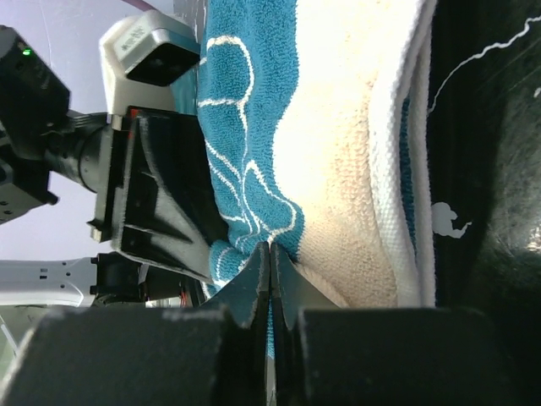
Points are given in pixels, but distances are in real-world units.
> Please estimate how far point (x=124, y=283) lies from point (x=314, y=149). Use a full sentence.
The estimated distance from point (x=314, y=149) to point (x=124, y=283) is 490mm.
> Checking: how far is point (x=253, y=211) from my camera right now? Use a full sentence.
From the lens, point (x=253, y=211) is about 154mm away.
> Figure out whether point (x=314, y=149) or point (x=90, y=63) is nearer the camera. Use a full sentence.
Comparing how far point (x=90, y=63) and point (x=314, y=149) are from the camera, the nearer is point (x=314, y=149).
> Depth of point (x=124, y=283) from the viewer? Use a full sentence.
Looking through the camera, point (x=124, y=283) is about 505mm away.
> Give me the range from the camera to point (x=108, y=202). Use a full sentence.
Along the camera's viewing axis, point (x=108, y=202) is 225mm out.
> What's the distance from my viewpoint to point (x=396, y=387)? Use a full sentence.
From the lens, point (x=396, y=387) is about 30mm away.
